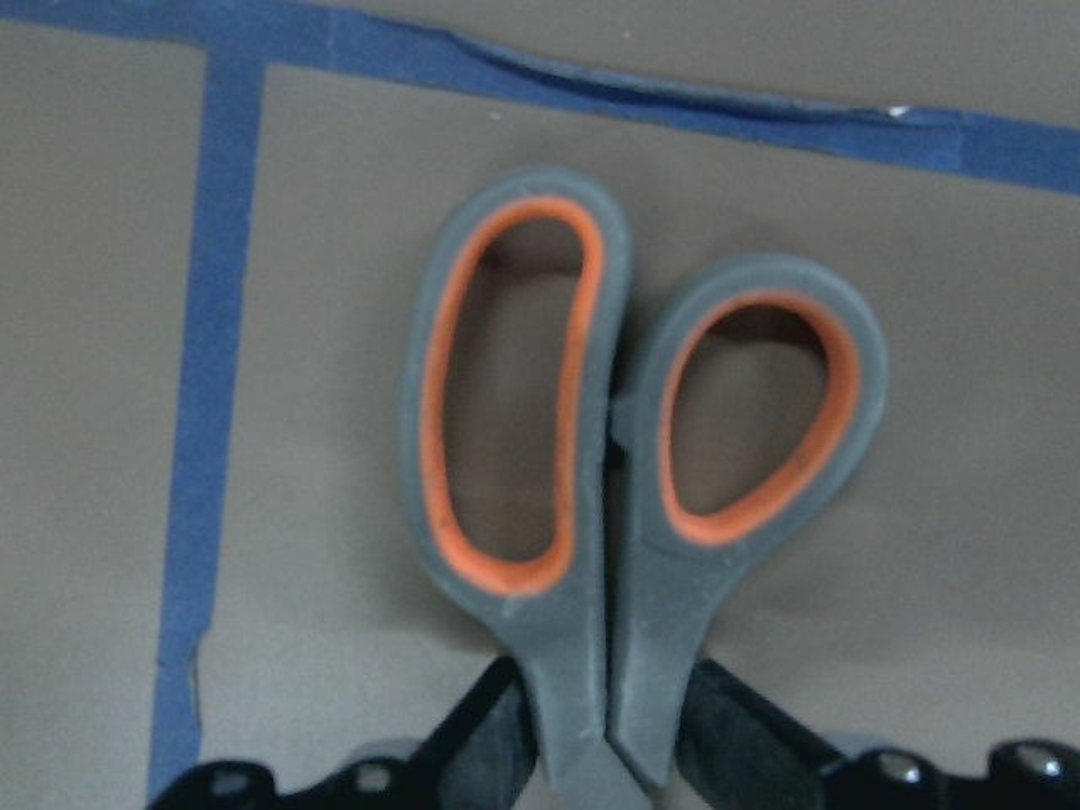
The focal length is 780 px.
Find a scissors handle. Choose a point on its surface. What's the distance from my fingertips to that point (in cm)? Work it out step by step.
Where the fingertips would meet: at (601, 690), depth ≈ 16.0 cm
Scissors handle: at (542, 603), depth ≈ 12.7 cm
Ahead = object depth − fingertip depth = 12.7 − 16.0 = -3.3 cm
Right of the fingertips ≈ -1.2 cm
Down from the fingertips ≈ -2.6 cm
Straight-line distance = √(ahead² + right² + down²) = √((-3.3)² + (-1.2)² + (-2.6)²) = 4.4 cm
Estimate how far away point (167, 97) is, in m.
0.130
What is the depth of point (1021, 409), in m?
0.134
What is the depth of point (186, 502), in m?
0.143
